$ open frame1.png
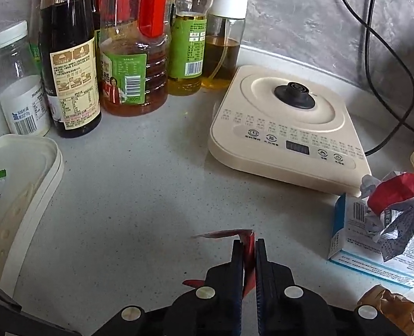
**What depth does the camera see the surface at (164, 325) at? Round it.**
About 6 centimetres.

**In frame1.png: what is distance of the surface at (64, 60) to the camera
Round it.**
About 17 centimetres.

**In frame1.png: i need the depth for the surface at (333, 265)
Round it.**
About 16 centimetres.

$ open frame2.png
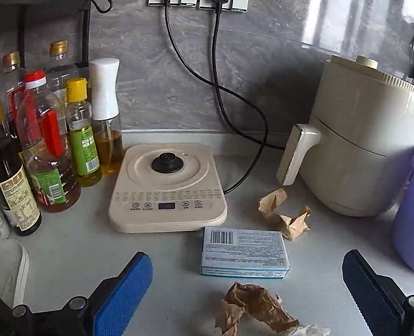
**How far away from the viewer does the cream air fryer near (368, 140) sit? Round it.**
About 29 centimetres.

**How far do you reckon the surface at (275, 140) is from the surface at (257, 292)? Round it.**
About 37 centimetres.

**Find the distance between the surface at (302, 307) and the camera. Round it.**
About 23 centimetres.

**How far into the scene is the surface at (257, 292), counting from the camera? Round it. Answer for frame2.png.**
About 22 centimetres.

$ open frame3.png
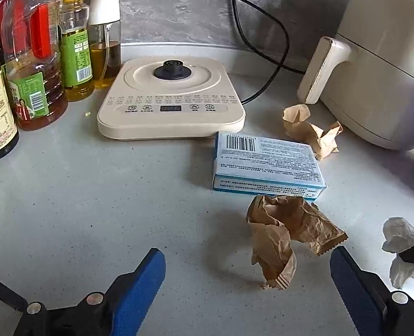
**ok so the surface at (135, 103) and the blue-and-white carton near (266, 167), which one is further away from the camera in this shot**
The surface at (135, 103).

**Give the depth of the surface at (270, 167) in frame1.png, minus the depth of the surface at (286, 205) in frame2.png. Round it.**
-19 centimetres.

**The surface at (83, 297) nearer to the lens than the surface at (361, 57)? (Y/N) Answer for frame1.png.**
Y.

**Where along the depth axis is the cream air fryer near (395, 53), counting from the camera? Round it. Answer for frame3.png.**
About 22 centimetres.

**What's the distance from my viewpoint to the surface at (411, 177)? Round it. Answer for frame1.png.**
About 12 centimetres.

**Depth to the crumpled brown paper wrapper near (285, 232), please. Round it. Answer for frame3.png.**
About 14 centimetres.

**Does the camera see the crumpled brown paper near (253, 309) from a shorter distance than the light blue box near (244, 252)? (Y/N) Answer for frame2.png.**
Y.

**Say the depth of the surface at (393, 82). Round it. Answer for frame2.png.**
About 24 centimetres.

